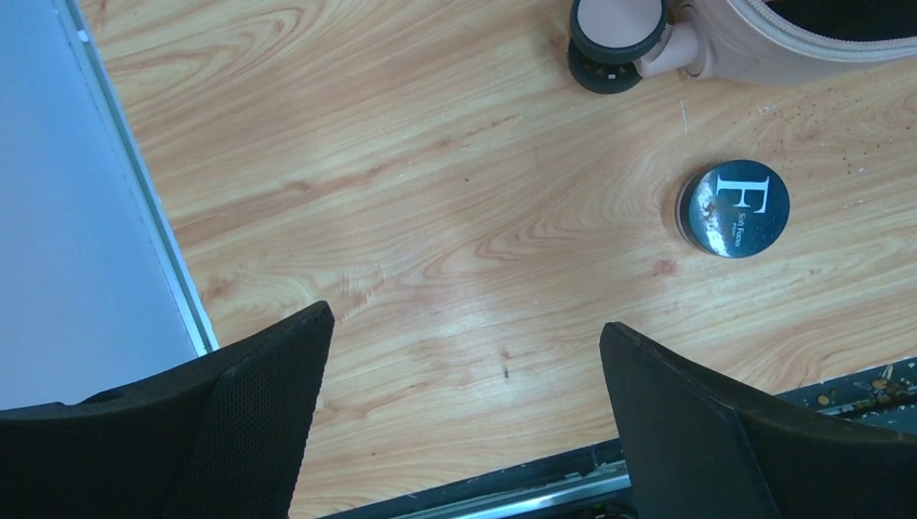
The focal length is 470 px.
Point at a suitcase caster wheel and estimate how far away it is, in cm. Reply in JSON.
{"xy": [602, 78], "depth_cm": 29.7}
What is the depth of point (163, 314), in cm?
40.1
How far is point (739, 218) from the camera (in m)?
0.298
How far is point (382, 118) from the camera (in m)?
0.336
